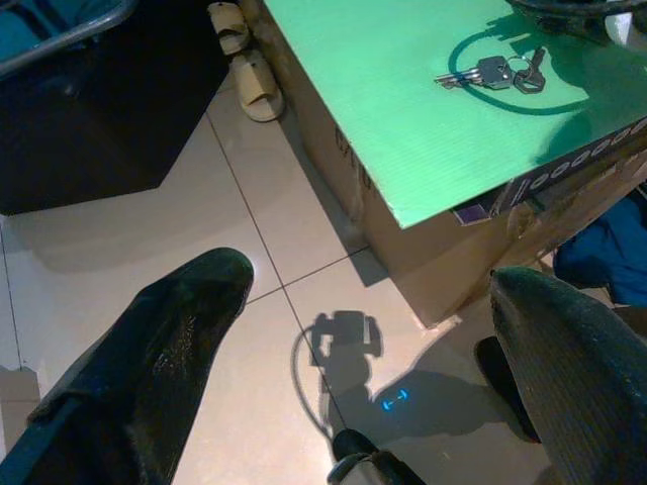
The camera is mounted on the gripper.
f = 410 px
The distance from the camera to the point at (461,175) is 26 centimetres.
The point at (477,434) appears at a camera distance of 71 centimetres.
Of the point at (586,387) and the point at (281,355), the one sitting further away is the point at (281,355).
The point at (461,174) is at a depth of 26 centimetres.
The point at (391,27) has a depth from the camera of 31 centimetres.
Measured point to point, the point at (281,355) and the point at (235,262) are 72 centimetres apart.
The actual distance between the point at (461,175) and the point at (477,434) is close to 61 centimetres.
